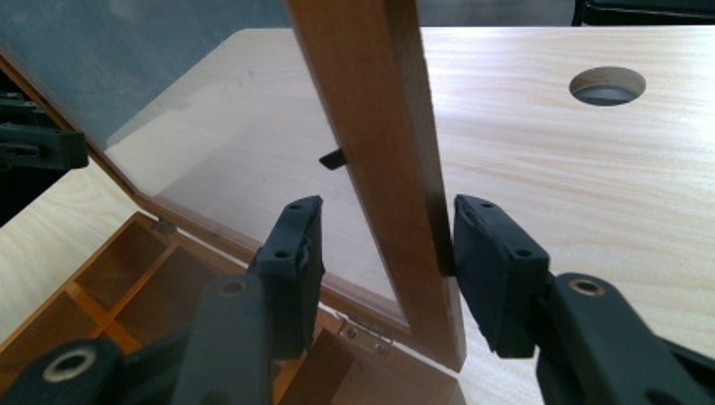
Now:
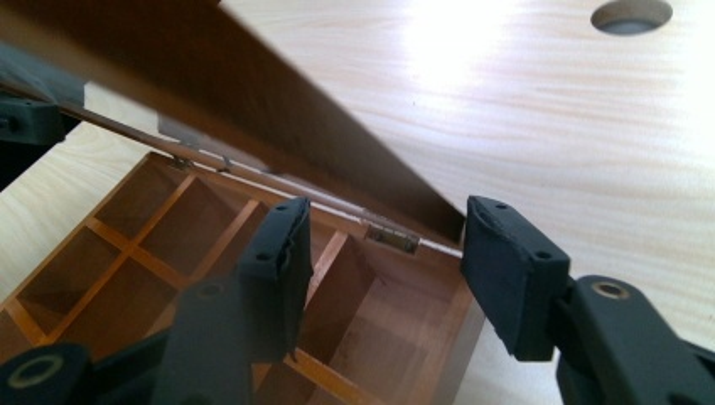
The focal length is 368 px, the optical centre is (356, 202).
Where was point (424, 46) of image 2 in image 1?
hidden
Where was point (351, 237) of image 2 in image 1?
[326, 330]
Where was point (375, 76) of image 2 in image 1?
hidden
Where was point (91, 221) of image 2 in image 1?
[71, 286]
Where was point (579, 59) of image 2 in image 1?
[558, 128]
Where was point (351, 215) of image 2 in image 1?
[325, 305]
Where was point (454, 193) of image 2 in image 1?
hidden
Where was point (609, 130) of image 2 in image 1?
[588, 206]
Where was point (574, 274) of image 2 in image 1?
hidden
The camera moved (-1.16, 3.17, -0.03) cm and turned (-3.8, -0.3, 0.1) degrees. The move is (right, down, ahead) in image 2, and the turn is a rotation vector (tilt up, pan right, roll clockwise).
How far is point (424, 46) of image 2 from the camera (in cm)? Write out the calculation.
In image 1: hidden, so can't triangulate
Depth by eye ≈ 33.5 cm
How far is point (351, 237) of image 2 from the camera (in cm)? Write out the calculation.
In image 1: (326, 330)
Lens distortion: small
With the camera's turn undone = (326, 330) rotated by (3.8, 0.3, -0.1) degrees = (329, 303)
Parallax in y = 303 - 237 = 66 px
Pixels from centre = 303 - 202 = 101 px
Depth = (focal length · move down - pixels from centre · move ahead) / parallax = (368 · 3.17 - 101 · (-0.03)) / 66 = (1166.56 - (-3.03)) / 66 = 1169.59 / 66 = 17.7 cm
